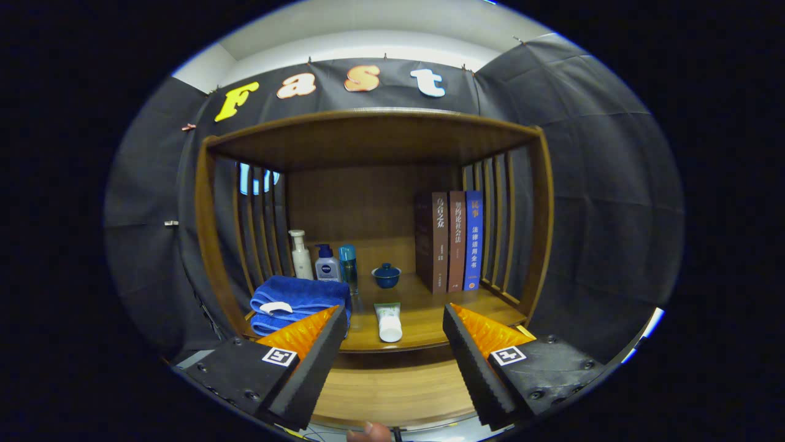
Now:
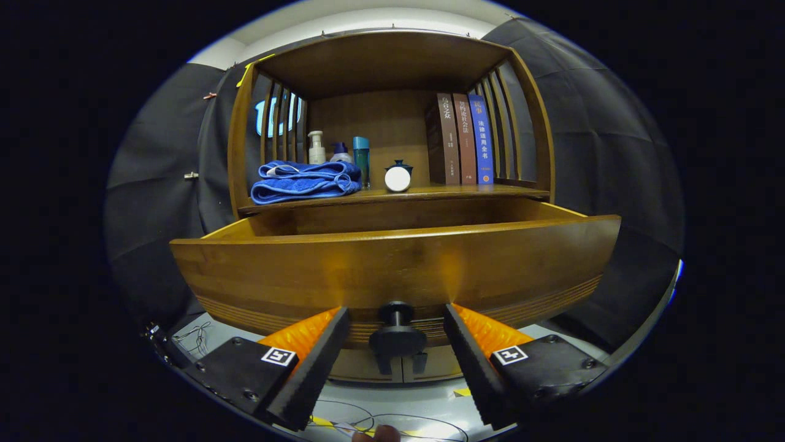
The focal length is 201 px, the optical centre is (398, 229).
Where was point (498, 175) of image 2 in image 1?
[484, 278]
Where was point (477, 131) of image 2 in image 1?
[469, 239]
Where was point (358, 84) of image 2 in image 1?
[341, 163]
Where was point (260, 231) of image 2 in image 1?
hidden
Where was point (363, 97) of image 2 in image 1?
[347, 175]
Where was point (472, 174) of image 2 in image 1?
[459, 283]
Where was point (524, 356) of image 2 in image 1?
on the gripper
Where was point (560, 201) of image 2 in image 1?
hidden
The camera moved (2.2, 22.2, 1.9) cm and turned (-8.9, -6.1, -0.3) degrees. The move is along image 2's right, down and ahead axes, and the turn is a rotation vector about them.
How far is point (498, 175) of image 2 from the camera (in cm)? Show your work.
In image 1: (484, 278)
Lens distortion: too large to triangulate
Depth by eye ≈ 42.3 cm
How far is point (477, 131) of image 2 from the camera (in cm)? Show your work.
In image 1: (469, 239)
Lens distortion: too large to triangulate
Depth by eye ≈ 38.7 cm
